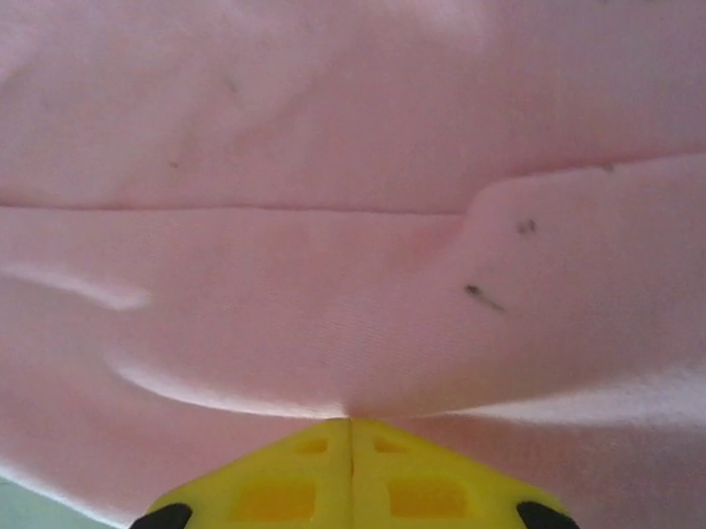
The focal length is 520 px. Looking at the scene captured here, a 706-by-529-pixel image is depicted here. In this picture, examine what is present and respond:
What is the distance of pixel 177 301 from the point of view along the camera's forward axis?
0.12 m

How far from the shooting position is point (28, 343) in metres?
0.14

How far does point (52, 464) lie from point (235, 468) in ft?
0.31

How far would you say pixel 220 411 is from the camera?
0.12 meters

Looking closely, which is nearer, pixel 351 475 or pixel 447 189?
pixel 351 475

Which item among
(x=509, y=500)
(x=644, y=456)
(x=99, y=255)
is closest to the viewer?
(x=509, y=500)

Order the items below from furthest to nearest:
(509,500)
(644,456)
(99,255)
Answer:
(99,255)
(644,456)
(509,500)

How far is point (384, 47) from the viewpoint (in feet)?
0.30

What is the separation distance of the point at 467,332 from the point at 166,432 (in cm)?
7.8

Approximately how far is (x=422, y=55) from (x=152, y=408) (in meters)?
0.10

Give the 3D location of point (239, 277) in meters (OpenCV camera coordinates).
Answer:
(-0.024, 0.003, 0.112)

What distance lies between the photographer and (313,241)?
0.342ft

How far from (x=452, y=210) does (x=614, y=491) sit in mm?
56

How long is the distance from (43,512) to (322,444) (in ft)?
0.45

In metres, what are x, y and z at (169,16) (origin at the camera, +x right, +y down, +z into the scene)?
(-0.038, -0.052, 0.107)

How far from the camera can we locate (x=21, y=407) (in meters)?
0.14

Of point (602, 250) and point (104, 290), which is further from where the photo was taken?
point (104, 290)

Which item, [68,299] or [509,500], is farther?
[68,299]

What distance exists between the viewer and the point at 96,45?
11.6 centimetres

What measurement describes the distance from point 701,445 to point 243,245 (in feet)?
0.29

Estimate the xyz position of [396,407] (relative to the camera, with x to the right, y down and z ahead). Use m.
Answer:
(0.008, 0.026, 0.096)

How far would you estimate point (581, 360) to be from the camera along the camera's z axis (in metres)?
0.08

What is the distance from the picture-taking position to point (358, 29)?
0.09 m
